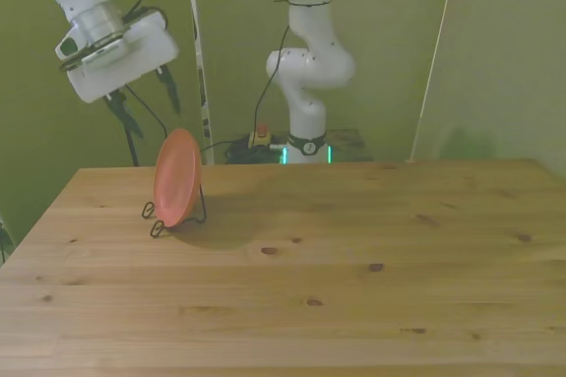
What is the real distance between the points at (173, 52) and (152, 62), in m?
0.042
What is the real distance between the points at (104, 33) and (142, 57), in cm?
6.8
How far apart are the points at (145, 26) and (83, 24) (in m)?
0.097
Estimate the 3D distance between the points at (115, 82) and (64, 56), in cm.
8.9
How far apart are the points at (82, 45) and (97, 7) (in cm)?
6.9
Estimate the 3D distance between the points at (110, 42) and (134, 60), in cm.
4.6
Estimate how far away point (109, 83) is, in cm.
68.2
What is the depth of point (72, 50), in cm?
64.2
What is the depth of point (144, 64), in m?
0.669
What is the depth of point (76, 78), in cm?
67.6
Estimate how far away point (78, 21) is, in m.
0.613
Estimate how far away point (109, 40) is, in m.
0.639
